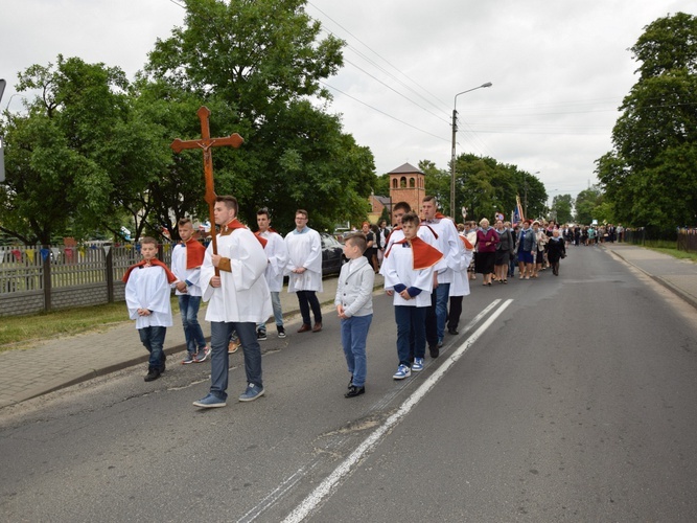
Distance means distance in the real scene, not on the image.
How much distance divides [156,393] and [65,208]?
10.6 metres

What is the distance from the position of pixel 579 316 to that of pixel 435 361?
4.55 meters

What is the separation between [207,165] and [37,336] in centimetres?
536

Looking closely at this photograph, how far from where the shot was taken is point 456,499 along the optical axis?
3430 mm

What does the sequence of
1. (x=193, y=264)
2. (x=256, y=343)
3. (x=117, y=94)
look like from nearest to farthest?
(x=256, y=343)
(x=193, y=264)
(x=117, y=94)

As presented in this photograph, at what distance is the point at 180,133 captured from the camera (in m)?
18.2

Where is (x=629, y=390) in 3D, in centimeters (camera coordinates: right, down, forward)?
(265, 121, 569)

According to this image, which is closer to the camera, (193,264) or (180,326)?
(193,264)

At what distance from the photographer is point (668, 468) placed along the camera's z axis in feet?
12.6

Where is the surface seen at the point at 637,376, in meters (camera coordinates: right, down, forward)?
(2.99, 1.18, 6.25)

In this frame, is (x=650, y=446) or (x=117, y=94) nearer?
(x=650, y=446)

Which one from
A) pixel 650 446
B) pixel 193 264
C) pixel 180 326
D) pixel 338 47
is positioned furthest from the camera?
pixel 338 47

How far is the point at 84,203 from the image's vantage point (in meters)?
13.9

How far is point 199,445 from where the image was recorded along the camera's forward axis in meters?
4.43

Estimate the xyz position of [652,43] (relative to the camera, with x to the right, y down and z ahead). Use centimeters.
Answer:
(2083, -1492, 4141)

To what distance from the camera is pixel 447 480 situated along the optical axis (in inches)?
145

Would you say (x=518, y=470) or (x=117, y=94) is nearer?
(x=518, y=470)

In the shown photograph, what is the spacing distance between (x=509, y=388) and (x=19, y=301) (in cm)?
1084

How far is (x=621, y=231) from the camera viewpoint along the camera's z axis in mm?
60554

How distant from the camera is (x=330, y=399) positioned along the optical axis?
5.55 meters

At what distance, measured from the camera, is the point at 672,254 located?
1212 inches

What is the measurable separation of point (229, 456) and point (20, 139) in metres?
12.5

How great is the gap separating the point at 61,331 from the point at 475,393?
6.72 meters
